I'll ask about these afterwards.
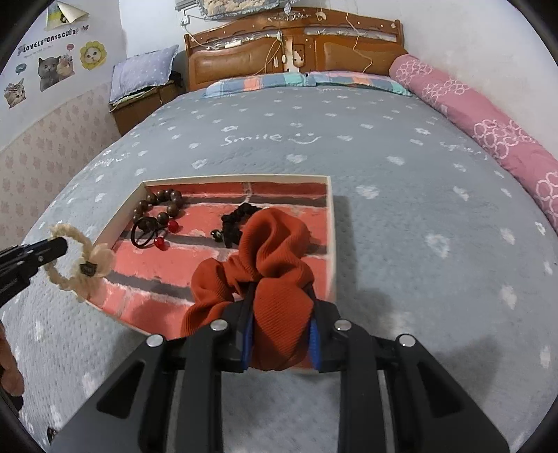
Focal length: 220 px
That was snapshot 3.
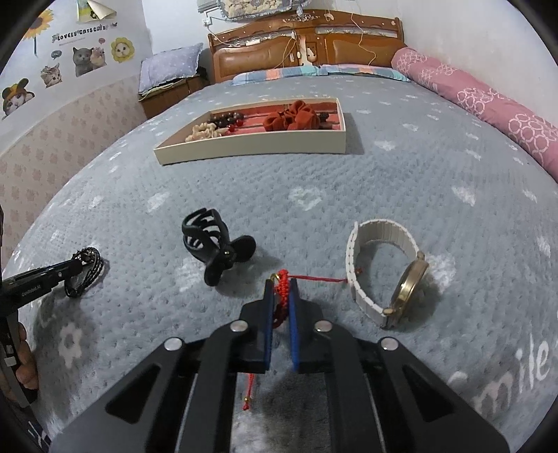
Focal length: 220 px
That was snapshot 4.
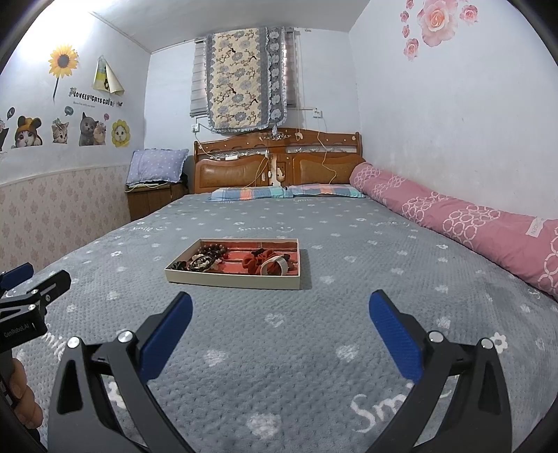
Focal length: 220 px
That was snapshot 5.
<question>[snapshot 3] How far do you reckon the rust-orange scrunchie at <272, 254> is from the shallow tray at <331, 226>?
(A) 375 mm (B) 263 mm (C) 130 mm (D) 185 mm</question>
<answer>C</answer>
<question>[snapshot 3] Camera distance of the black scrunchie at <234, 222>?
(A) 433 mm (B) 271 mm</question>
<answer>B</answer>
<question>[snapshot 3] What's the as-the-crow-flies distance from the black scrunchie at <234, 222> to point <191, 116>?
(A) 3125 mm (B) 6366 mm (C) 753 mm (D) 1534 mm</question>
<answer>C</answer>
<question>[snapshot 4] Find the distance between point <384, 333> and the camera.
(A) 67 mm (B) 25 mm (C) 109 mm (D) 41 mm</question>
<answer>C</answer>
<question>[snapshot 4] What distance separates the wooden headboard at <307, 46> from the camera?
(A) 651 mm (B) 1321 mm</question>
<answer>B</answer>
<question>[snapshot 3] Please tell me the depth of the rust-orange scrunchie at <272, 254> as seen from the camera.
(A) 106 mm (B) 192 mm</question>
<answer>A</answer>
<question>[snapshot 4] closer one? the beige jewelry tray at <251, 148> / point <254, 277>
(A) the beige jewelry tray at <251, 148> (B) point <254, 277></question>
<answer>B</answer>
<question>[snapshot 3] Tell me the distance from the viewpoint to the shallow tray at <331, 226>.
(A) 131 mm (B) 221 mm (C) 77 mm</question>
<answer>B</answer>
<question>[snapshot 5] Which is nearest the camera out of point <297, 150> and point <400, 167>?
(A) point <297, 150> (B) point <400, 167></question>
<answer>B</answer>
